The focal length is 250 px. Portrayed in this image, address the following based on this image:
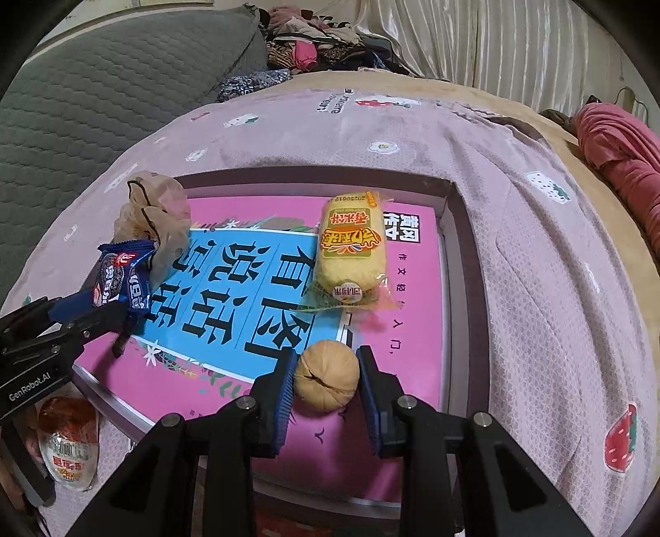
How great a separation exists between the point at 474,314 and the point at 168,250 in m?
0.21

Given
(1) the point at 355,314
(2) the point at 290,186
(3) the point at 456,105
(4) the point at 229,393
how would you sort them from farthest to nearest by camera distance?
1. (3) the point at 456,105
2. (2) the point at 290,186
3. (1) the point at 355,314
4. (4) the point at 229,393

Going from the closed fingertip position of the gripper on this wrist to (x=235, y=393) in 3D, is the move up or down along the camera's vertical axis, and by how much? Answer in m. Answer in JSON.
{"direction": "down", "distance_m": 0.021}

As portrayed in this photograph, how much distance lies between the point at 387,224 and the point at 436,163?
11.4 cm

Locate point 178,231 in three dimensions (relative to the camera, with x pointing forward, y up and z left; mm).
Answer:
(175, 46, 120)

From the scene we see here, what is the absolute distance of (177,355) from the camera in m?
0.14

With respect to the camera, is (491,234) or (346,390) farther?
(491,234)

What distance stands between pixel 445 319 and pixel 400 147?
0.22m

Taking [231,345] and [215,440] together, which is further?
[231,345]

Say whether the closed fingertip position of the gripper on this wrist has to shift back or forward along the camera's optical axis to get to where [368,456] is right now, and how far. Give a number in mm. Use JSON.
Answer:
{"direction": "back", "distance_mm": 28}

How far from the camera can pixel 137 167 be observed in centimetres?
34.5

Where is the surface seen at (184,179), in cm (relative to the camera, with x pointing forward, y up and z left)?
(23.3, 12.4, 16.1)

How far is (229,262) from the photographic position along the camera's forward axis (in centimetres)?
18.1

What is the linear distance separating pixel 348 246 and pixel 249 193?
0.14 meters

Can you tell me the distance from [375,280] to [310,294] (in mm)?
47

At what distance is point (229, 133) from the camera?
34.9 cm

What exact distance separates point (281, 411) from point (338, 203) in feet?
0.43

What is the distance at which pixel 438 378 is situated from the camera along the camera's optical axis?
118 millimetres

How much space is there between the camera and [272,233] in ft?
0.64

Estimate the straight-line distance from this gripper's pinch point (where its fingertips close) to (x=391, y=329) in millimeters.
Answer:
39

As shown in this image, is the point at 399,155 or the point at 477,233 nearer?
the point at 477,233

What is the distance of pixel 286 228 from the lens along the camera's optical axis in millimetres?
197

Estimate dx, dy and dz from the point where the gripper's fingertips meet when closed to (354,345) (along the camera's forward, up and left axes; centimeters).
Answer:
(0.8, 0.6, -1.4)

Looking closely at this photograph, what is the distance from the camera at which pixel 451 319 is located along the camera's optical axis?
136mm

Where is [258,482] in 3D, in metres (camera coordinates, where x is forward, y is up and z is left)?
(0.094, -0.094, 0.034)

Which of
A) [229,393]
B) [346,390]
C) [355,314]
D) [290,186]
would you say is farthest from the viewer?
[290,186]

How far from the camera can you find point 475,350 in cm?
11.0
